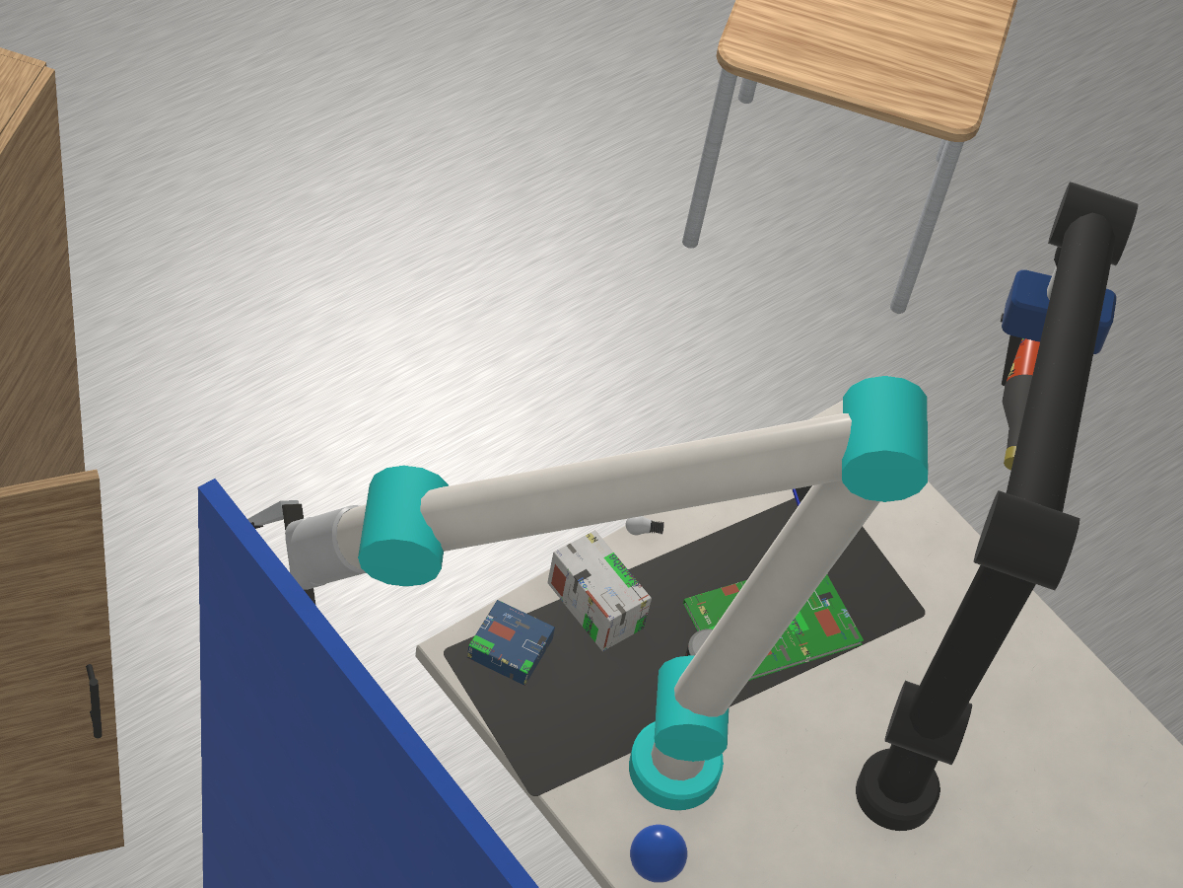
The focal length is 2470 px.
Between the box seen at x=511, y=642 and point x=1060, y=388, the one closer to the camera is point x=1060, y=388.
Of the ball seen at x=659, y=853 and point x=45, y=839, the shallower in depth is the ball seen at x=659, y=853.
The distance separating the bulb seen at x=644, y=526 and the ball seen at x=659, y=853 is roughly 0.5 meters.
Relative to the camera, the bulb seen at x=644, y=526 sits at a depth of 3.1 meters.
